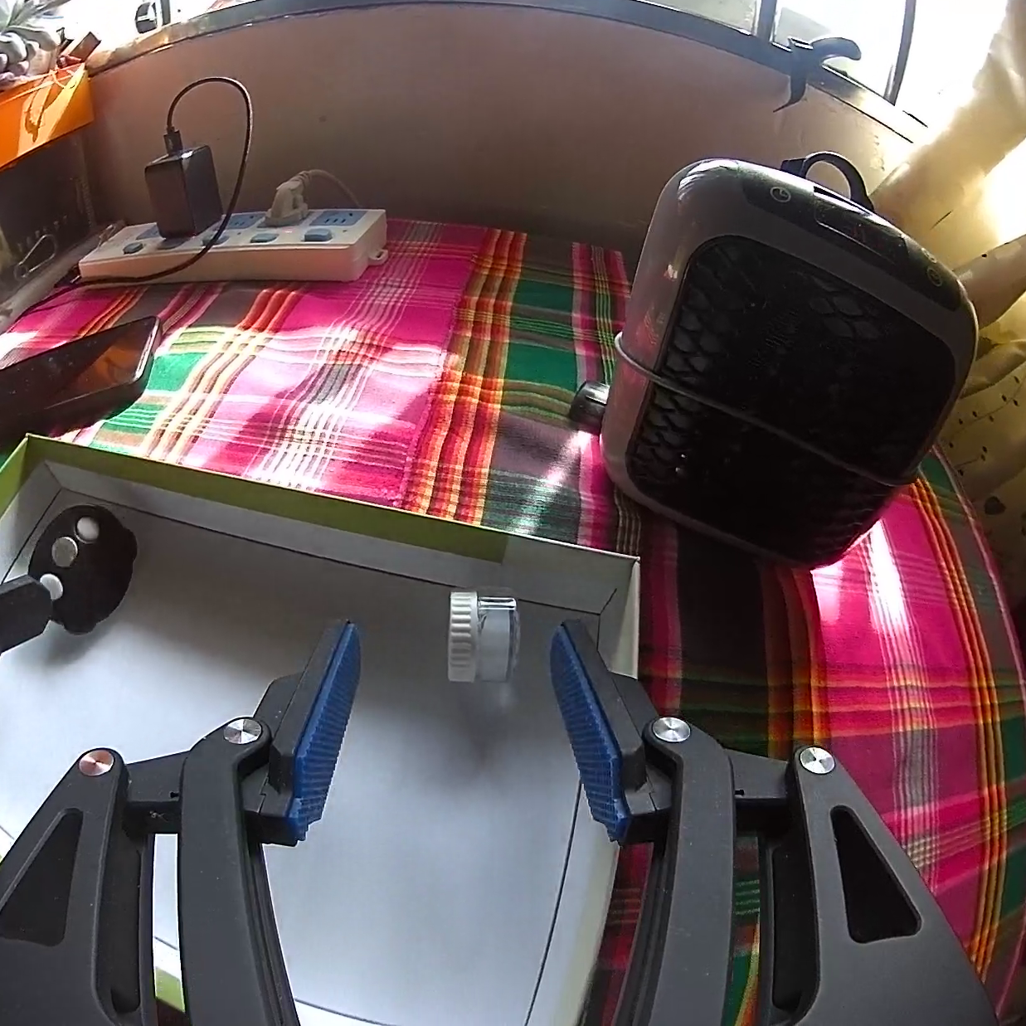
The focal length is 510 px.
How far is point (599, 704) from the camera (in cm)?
8.5
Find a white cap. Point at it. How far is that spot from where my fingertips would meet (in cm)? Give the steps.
Where the fingertips would meet: at (455, 645), depth: about 12.9 cm
White cap: at (484, 619), depth: about 13.1 cm
Ahead = object depth - fingertip depth = 13.1 - 12.9 = 0.2 cm
Right of the fingertips: about 0.8 cm
Down from the fingertips: about -0.6 cm
Straight-line distance = sqrt(ahead^2 + right^2 + down^2) = sqrt(0.2^2 + 0.8^2 + (-0.6)^2) = 1.0 cm
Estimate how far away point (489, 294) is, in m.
0.293
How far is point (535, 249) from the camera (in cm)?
34.2
